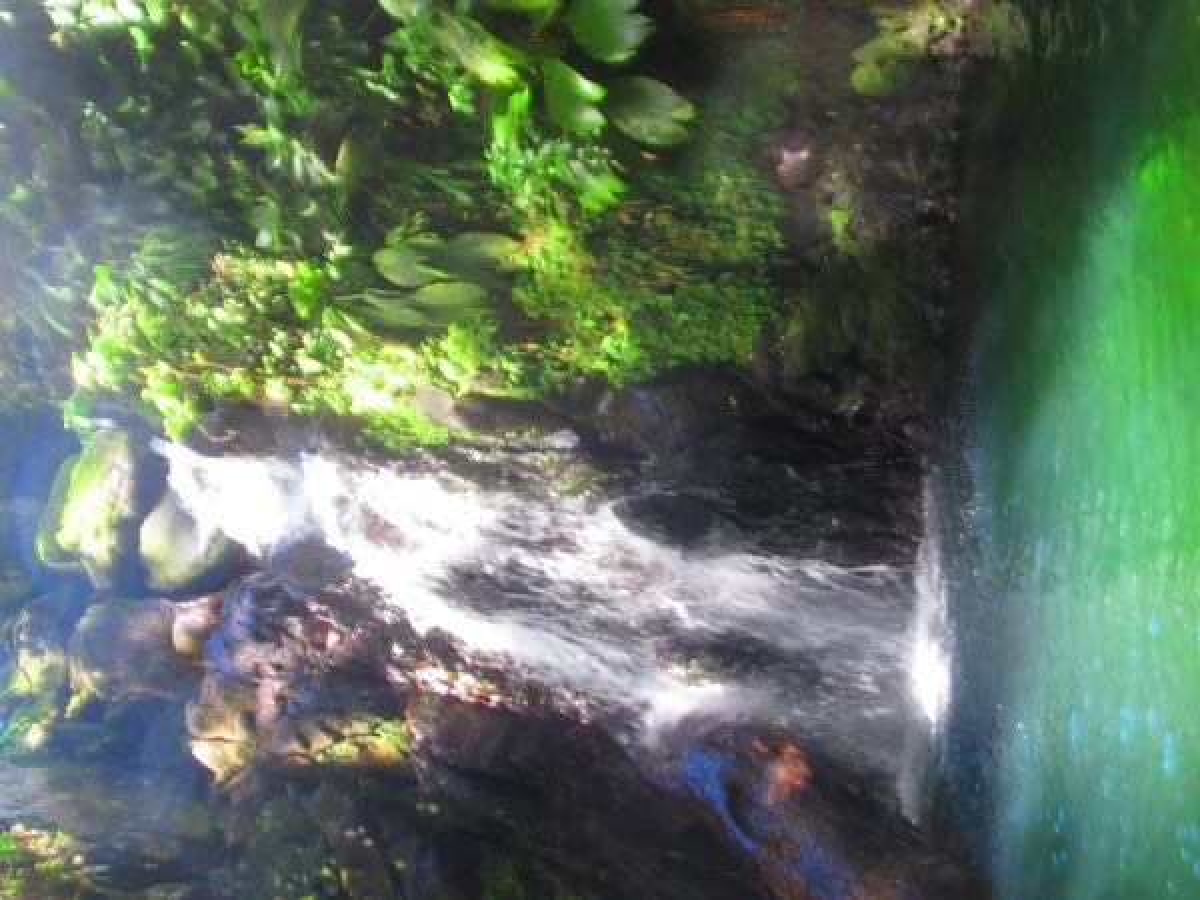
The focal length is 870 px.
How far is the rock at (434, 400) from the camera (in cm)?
457.0
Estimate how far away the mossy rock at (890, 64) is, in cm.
324.2
